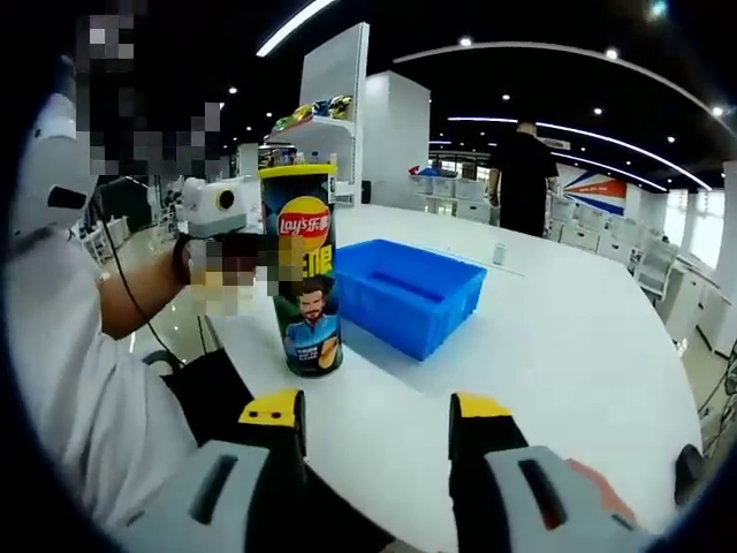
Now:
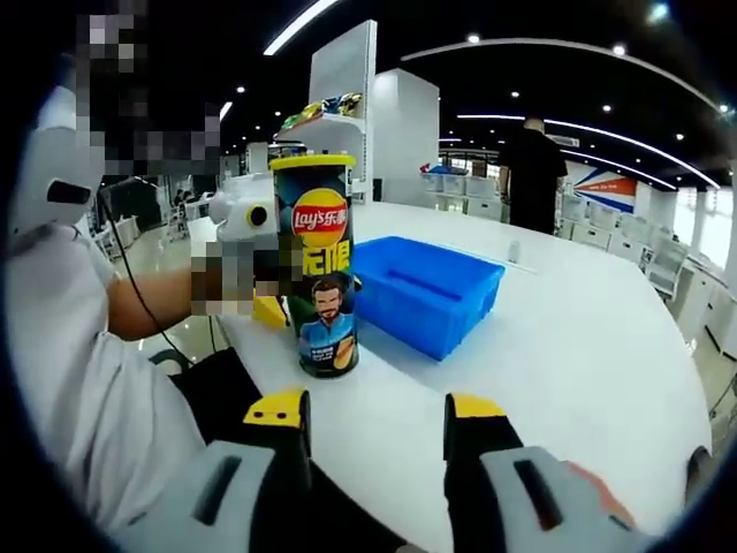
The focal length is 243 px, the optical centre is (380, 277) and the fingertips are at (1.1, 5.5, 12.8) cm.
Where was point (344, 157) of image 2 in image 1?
[328, 165]
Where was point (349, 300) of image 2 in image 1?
[332, 301]
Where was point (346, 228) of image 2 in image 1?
[328, 234]
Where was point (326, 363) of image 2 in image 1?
[311, 362]
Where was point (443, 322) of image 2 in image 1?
[426, 322]
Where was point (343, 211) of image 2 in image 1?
[326, 217]
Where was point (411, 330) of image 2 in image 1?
[394, 330]
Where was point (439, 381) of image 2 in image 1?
[422, 381]
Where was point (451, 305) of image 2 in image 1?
[434, 307]
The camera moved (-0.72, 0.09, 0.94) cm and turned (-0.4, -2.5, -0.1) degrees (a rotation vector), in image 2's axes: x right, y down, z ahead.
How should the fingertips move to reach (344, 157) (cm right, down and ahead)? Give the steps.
In image 1: (328, 165)
Lens distortion: small
Corrected for the turn = (328, 165) rotated by (0.4, 2.5, 0.1) degrees = (339, 164)
Shift in y = 164 - 157 = 7 px, too small to triangulate
Estimated depth ≈ 15.9 cm
Right of the camera ≈ -2.6 cm
Down from the camera ≈ -8.7 cm
From the fingertips = (right, down, depth) - fingertips = (-2.6, -8.7, 15.9) - (1.1, 5.5, 12.8) = (-3.7, -14.2, 3.1) cm
Between the fingers? no
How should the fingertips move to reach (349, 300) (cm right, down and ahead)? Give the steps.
In image 1: (332, 301)
Lens distortion: small
Corrected for the turn = (332, 301) rotated by (0.4, 2.5, 0.1) degrees = (343, 299)
Shift in x = 343 - 349 = -6 px, too small to triangulate
Estimated depth ≈ 21.3 cm
Right of the camera = (x - centre x) * depth / focal length = (349 - 380) * 21.3 / 243 = -2.7 cm
Down from the camera = (y - centre y) * depth / focal length = (300 - 277) * 21.3 / 243 = 2.0 cm
From the fingertips = (right, down, depth) - fingertips = (-2.7, 2.0, 21.3) - (1.1, 5.5, 12.8) = (-3.8, -3.5, 8.5) cm
Between the fingers? no
